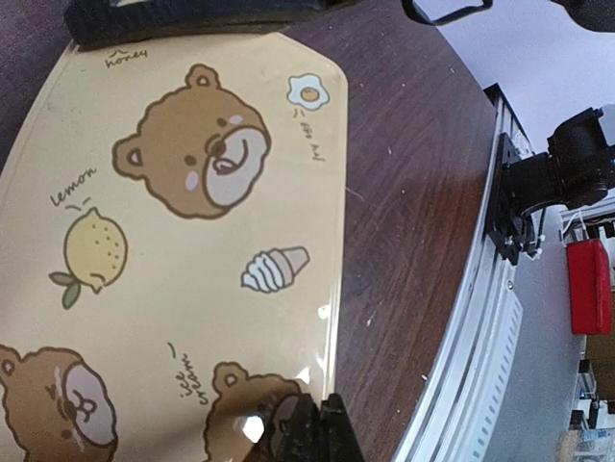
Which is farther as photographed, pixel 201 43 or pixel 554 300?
pixel 554 300

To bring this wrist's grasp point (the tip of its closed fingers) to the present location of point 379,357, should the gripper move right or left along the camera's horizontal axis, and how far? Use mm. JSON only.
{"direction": "right", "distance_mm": 37}

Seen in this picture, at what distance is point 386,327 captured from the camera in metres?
0.193

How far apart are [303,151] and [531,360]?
37.9 cm

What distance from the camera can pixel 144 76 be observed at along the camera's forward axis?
89mm

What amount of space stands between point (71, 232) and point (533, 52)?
57.5cm

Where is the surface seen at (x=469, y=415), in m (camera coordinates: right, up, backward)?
(0.129, -0.147, -0.225)

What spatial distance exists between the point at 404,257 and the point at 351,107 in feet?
0.368

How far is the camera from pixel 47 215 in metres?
0.066

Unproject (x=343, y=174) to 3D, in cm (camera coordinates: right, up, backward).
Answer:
(1.1, 2.6, -12.7)

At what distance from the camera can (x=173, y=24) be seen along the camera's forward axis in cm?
7.7

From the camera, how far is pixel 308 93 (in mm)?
128

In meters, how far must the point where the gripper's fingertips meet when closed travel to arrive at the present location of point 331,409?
0.015

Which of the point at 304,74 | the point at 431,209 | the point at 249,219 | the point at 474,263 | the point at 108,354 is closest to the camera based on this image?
the point at 108,354

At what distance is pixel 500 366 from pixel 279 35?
0.323m

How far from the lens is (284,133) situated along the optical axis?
117 millimetres

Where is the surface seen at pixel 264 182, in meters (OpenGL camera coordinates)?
(-0.017, 0.020, -0.108)

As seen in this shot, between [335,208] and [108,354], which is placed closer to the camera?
[108,354]

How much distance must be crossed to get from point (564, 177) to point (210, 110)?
34.1 centimetres

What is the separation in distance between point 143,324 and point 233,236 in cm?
3.8

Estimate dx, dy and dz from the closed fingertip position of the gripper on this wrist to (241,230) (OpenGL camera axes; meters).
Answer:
(-0.024, 0.056, -0.006)

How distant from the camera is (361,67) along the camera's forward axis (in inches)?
9.37

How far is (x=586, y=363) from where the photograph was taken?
1.552ft

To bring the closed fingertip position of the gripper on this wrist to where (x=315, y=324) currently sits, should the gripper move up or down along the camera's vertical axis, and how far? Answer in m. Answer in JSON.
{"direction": "up", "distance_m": 0.025}

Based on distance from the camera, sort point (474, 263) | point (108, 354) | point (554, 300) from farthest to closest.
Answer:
point (554, 300) > point (474, 263) > point (108, 354)

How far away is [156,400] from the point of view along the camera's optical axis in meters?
0.073

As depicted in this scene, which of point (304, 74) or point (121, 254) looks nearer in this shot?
point (121, 254)
